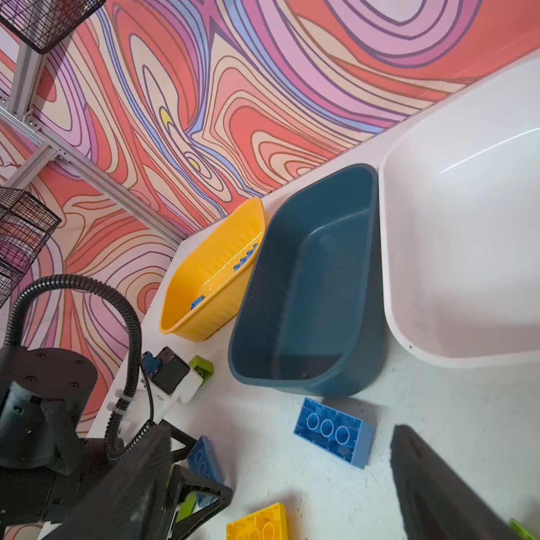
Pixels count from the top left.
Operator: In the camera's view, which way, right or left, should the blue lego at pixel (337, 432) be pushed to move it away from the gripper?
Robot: Right
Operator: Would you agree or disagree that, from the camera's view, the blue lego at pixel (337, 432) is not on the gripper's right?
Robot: Disagree
